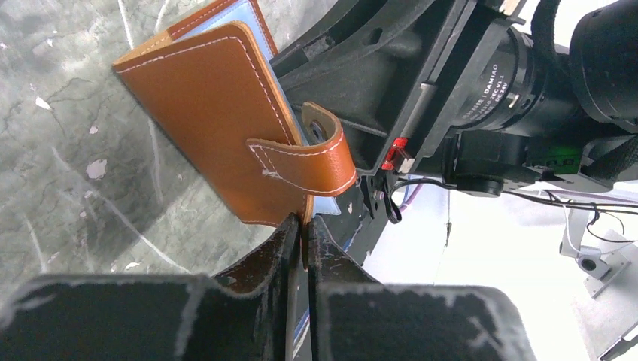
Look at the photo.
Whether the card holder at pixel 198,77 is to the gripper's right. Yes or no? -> No
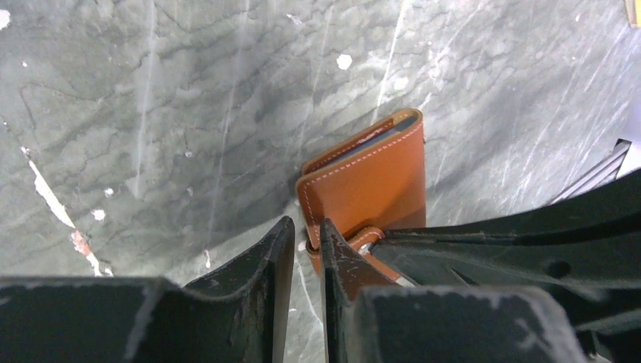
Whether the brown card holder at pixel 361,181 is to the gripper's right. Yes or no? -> Yes
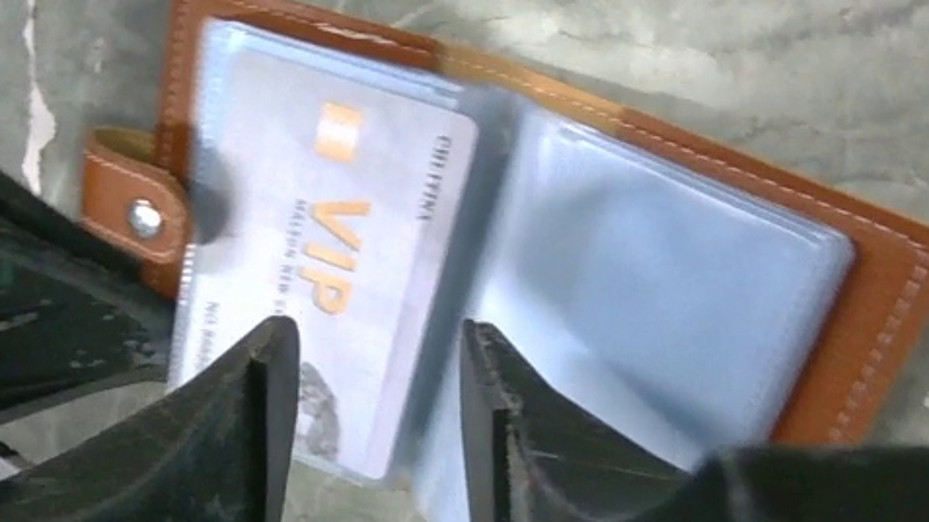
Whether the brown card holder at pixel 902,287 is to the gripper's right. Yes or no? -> Yes
